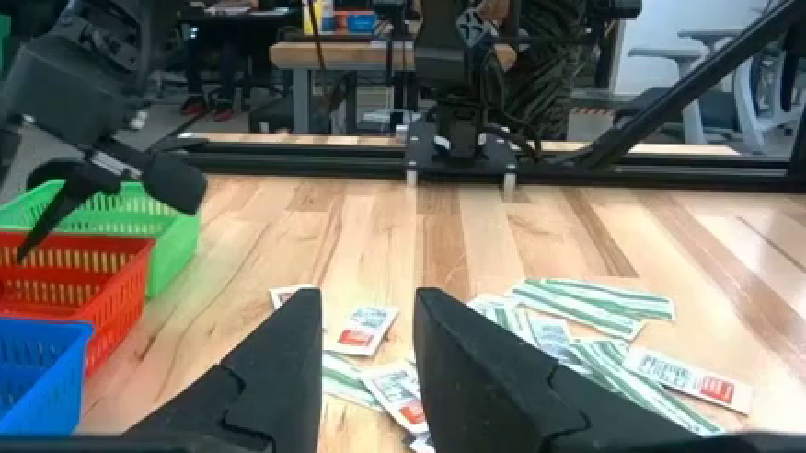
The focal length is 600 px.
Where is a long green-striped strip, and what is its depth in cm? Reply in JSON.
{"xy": [567, 308], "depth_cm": 42.1}
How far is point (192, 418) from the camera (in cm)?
6.1
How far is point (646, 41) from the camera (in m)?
3.522
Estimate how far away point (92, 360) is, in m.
0.356
